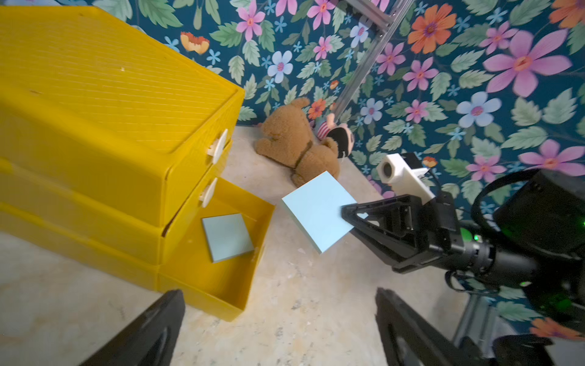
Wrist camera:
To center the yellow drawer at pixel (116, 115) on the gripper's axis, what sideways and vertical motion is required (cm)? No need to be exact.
left by 13 centimeters, up by 6 centimeters
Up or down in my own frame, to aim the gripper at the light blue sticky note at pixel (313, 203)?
down
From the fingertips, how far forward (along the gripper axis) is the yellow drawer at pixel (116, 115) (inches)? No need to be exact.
4 inches
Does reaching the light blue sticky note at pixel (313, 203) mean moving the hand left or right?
right
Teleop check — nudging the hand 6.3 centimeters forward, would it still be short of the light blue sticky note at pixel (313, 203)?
yes
